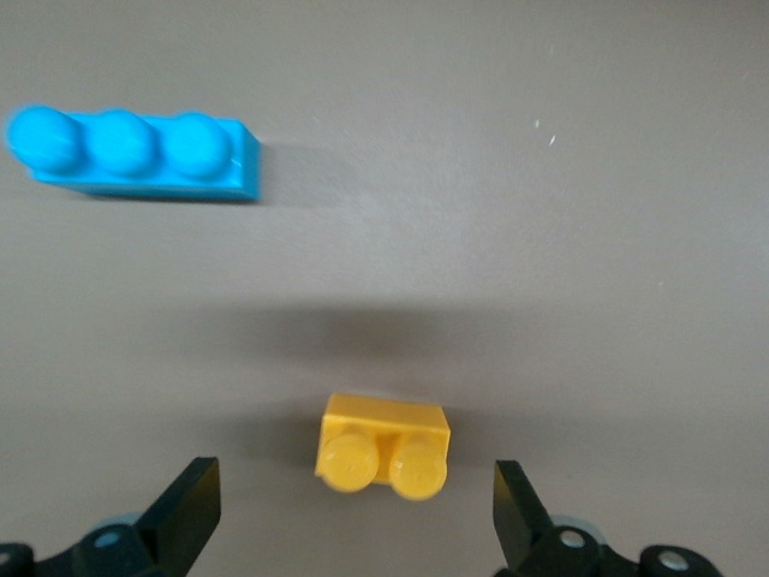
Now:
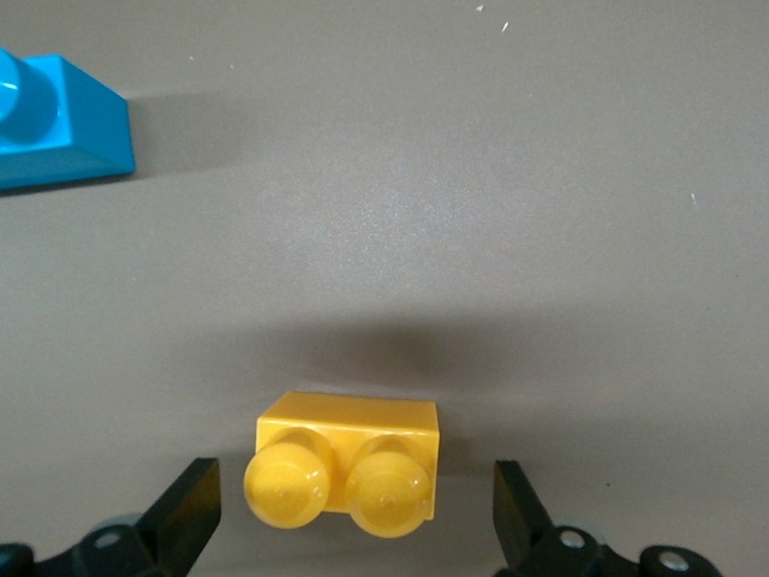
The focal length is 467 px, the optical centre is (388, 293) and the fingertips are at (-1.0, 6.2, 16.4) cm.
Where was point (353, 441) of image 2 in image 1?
[391, 433]
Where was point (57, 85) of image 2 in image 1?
[236, 144]
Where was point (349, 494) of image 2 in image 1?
[391, 471]
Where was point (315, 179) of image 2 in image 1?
[391, 219]
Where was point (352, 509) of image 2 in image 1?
[393, 480]
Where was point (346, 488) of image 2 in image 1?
[390, 467]
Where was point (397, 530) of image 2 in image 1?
[421, 497]
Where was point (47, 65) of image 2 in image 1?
[231, 128]
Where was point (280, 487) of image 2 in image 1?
[347, 464]
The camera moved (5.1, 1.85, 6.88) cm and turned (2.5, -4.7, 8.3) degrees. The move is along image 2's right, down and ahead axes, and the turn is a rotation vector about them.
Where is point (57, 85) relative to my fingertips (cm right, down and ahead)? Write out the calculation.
Match in image 1: (236, 144)
Lens distortion: small
With the camera's turn undone = (236, 144) rotated by (-2.5, 4.7, -8.3) degrees = (261, 189)
Disparity in x = 261 - 57 = 204 px
Pixels from centre = 261 - 388 = -127 px
Depth = (focal length × move right - pixels from centre × move ahead) / disparity = (467 × 5.1 - (-127) × 6.88) / 204 = (2381.7 - (-873.76)) / 204 = 3255.46 / 204 = 16.0 cm
Right of the camera ≈ -11.5 cm
Down from the camera ≈ -7.2 cm
Offset = (right, down, depth) - fingertips = (-11.5, -7.2, 16.0) - (-1.0, 6.2, 16.4) = (-10.5, -13.4, -0.4) cm
Would the fingertips close on that exact spot? no
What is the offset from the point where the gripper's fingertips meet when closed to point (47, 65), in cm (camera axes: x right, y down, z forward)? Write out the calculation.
Match in image 1: (231, 128)
Lens distortion: small
With the camera's turn undone = (231, 128) rotated by (-2.5, 4.7, -8.3) degrees = (255, 175)
Disparity in x = 255 - 47 = 208 px
Pixels from centre = 255 - 388 = -133 px
Depth = (focal length × move right - pixels from centre × move ahead) / disparity = (467 × 5.1 - (-133) × 6.88) / 208 = (2381.7 - (-915.04)) / 208 = 3296.74 / 208 = 15.8 cm
Right of the camera = (x - centre x) × depth / focal length = (47 - 388) × 15.8 / 467 = -11.5 cm
Down from the camera = (y - centre y) × depth / focal length = (65 - 293) × 15.8 / 467 = -7.7 cm
Offset = (right, down, depth) - fingertips = (-11.5, -7.7, 15.8) - (-1.0, 6.2, 16.4) = (-10.5, -13.9, -0.6) cm
Would the fingertips close on that exact spot? no
